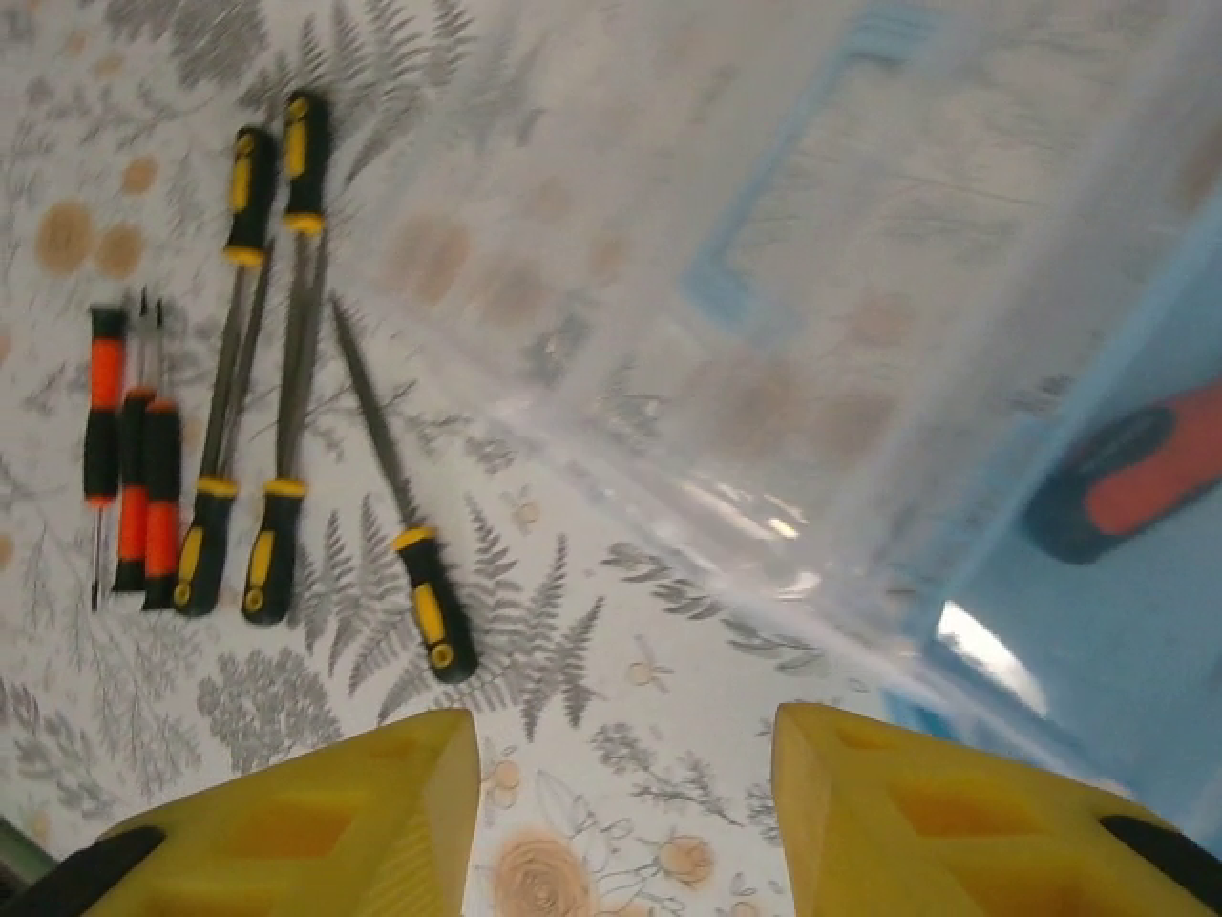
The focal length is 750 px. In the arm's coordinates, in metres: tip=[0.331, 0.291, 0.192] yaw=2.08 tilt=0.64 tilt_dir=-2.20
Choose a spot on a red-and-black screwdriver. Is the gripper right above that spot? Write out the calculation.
Red-and-black screwdriver: pixel (1138, 469)
Spot straight below the gripper: (770, 626)
Gap right in the picture ~ 0.116 m
Gap up in the picture ~ 0.048 m
Picture right, in the arm's axes = (cos(yaw), sin(yaw)) = (cos(2.08), sin(2.08)) = (-0.487, 0.873)
Picture up, in the arm's axes = (-sin(yaw), cos(yaw)) = (-0.873, -0.487)
Move = gap right * picture right + gap up * picture up = 0.116 * (-0.487, 0.873) + 0.048 * (-0.873, -0.487) = (-0.098, 0.078) m
Target = tip + move = (0.331, 0.291) + (-0.098, 0.078) = (0.233, 0.369) m
Length of the move = sqrt((-0.098)**2 + 0.078**2) = 0.125 m
Lined up (within 0.02 m)? 0.125 >= 0.02, so no
